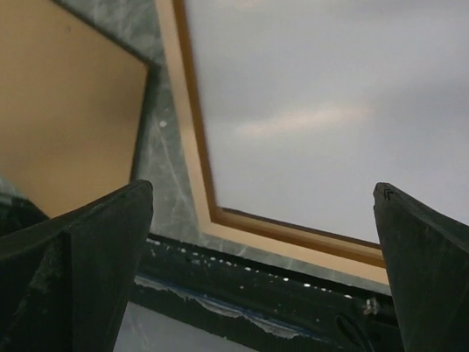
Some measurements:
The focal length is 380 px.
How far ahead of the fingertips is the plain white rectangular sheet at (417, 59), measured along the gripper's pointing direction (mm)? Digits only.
96
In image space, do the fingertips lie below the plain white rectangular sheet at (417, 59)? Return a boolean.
true
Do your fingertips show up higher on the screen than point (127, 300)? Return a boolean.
true
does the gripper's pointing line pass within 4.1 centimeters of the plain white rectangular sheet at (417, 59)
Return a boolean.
false
